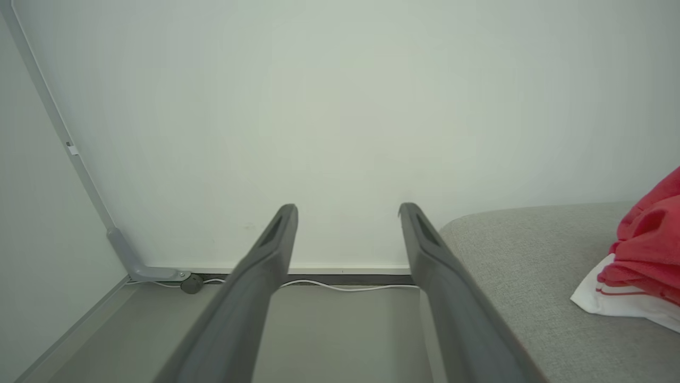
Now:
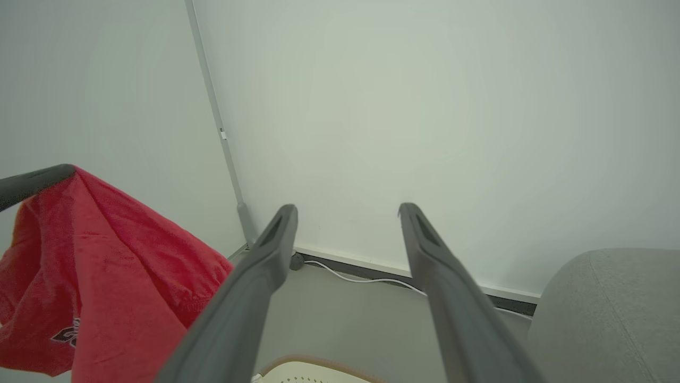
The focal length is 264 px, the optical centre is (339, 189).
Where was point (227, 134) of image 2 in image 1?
[79, 148]
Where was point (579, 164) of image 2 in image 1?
[438, 146]
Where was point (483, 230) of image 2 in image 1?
[372, 216]
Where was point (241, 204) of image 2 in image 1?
[112, 230]
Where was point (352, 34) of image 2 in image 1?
[210, 26]
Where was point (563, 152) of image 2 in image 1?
[424, 136]
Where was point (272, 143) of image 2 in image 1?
[139, 153]
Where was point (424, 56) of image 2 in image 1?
[288, 50]
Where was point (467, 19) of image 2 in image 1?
[323, 13]
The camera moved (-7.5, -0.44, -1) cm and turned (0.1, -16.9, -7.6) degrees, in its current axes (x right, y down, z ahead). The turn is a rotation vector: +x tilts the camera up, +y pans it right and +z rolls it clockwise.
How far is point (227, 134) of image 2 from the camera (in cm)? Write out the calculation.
Same point in image 1: (79, 148)
Lens distortion: too large to triangulate
Depth by eye ≈ 76.9 cm
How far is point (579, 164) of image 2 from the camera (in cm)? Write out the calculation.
Same point in image 1: (438, 146)
Lens distortion: too large to triangulate
Depth by eye ≈ 45.3 cm
